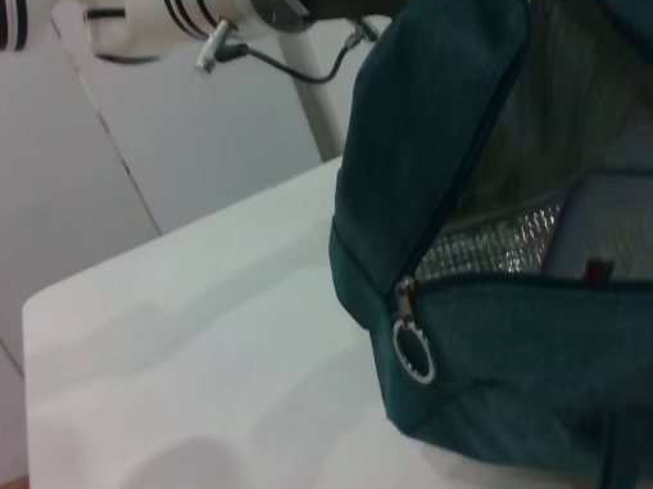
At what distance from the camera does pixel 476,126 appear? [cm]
29

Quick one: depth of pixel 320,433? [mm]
489

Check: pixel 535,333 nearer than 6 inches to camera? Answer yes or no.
no

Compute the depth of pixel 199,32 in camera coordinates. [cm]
46

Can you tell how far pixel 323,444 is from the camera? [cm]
48

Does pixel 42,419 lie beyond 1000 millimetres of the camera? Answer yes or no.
no

